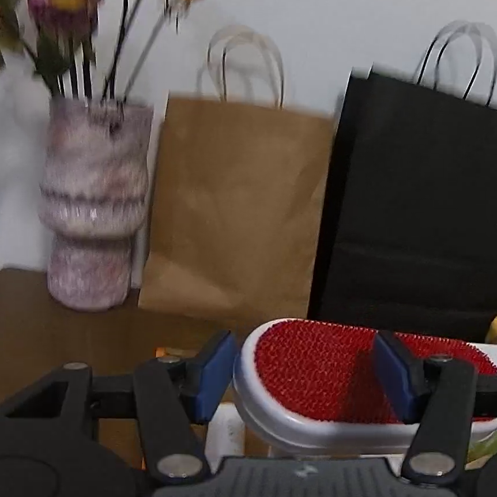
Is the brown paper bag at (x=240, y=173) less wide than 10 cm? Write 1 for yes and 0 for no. 0
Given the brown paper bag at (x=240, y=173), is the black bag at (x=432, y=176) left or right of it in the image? Right
